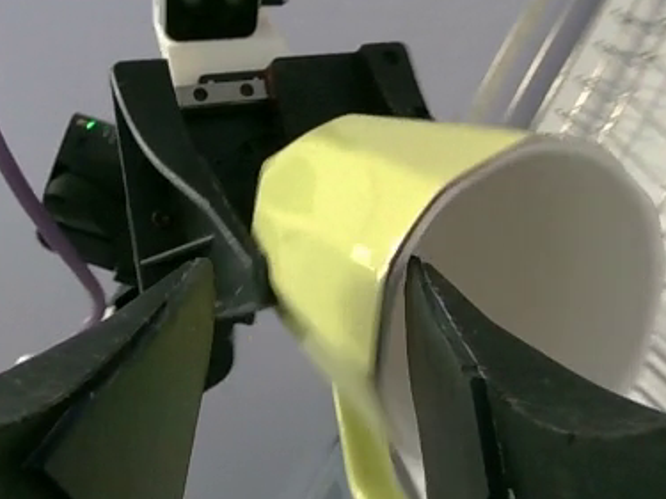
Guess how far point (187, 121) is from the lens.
11.2 in.
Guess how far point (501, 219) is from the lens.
6.7 in.
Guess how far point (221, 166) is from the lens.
11.3 in.
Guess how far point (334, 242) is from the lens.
6.1 in.
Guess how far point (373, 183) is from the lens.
6.1 in.
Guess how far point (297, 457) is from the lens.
35.9 in.
